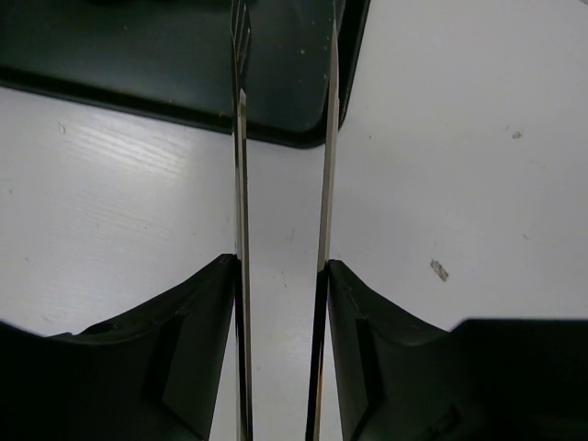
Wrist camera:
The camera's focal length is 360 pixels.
Input: What's the depth of point (13, 143) in this frame (inches)? Answer in JSON.
Output: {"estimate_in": 11.3}
Input: What's the camera-distance offset of point (51, 310) beyond point (149, 357) (inches)? Answer in JSON.
Output: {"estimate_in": 9.9}
Input: Find the distance between point (13, 143) and point (51, 310). [inches] Answer in JSON.
Output: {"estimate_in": 5.7}
Input: Tell me how far into the scene point (64, 235) sits, measured from the camera. [inches] Answer in JSON.
Output: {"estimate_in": 12.1}
